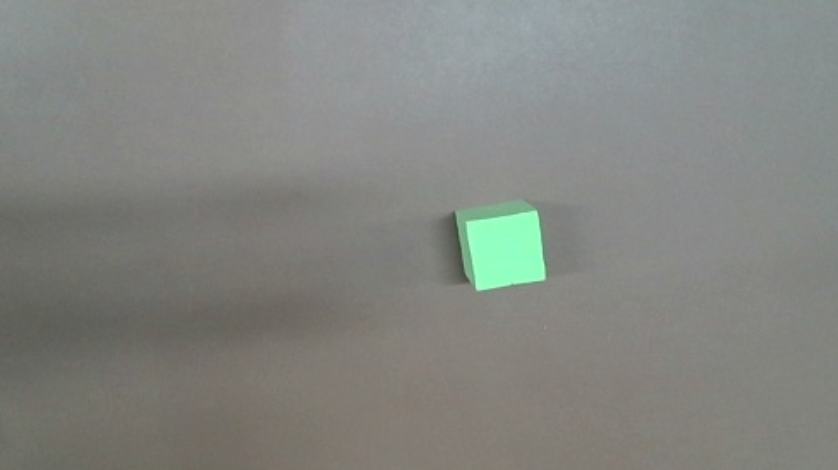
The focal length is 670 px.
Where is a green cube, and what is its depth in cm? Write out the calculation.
Pixel: (498, 235)
Endpoints: (495, 204), (508, 285)
Span in the image = sqrt((508 - 495)^2 + (285 - 204)^2) = 82 px
Physical span: about 7.1 cm
Depth = focal length * physical span / span in the image = 670 * 7.1 / 82 = 58.0 cm
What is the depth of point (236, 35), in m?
0.553
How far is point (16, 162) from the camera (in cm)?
57.9
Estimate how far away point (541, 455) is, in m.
0.650
